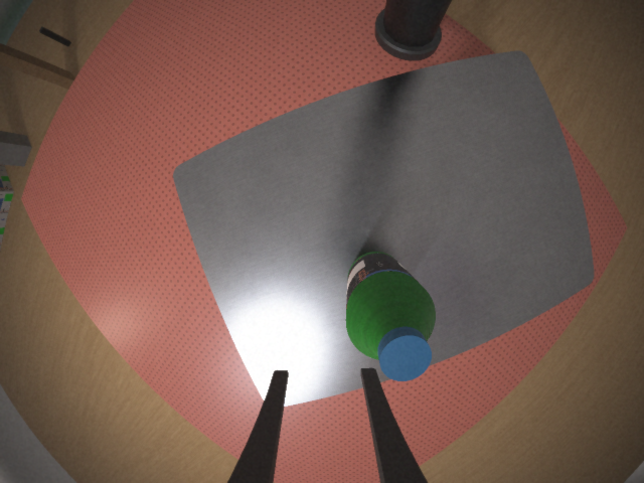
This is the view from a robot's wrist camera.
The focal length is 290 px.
From the viewpoint of this photo, point (481, 191) is 12.7 inches away.
To grasp the bottle, the jaws have to slide right.
The bottle lies at roughly 7.0 inches from the camera.
To aim the arm at point (378, 292), jog it 1.5 inches to the right and 0.6 inches up.
